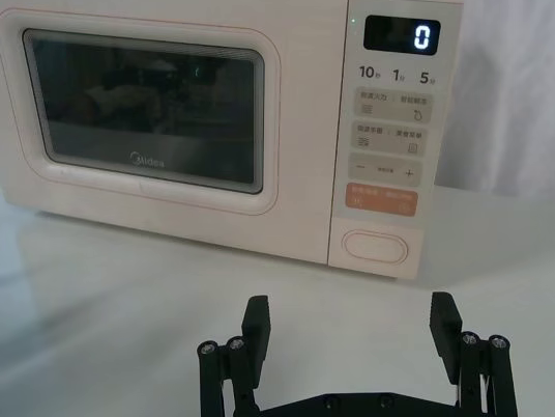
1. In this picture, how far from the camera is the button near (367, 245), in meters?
0.359 m.
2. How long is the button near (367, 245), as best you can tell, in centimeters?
5.8 cm.
